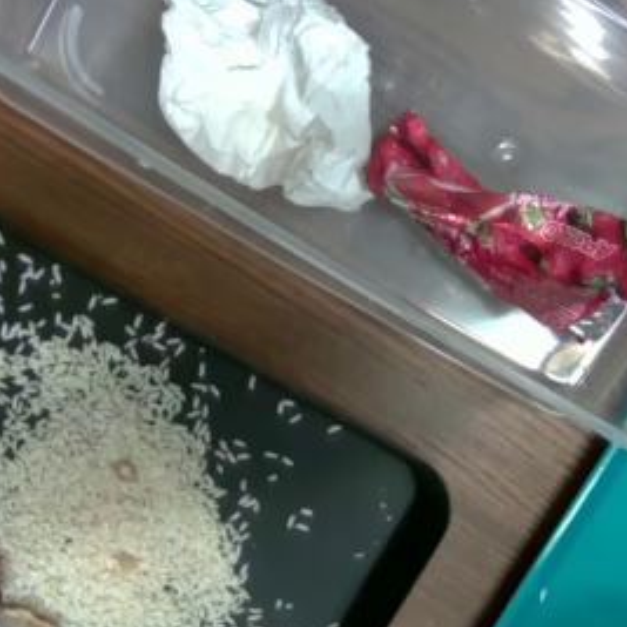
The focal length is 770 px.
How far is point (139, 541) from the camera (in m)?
0.354
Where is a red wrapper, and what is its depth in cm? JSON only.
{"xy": [560, 254], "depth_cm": 30.6}
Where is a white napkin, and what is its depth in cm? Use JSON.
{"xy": [266, 55], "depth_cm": 30.6}
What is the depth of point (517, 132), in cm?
35.2
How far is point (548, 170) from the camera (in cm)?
35.4
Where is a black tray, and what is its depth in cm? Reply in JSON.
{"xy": [346, 571], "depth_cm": 36.5}
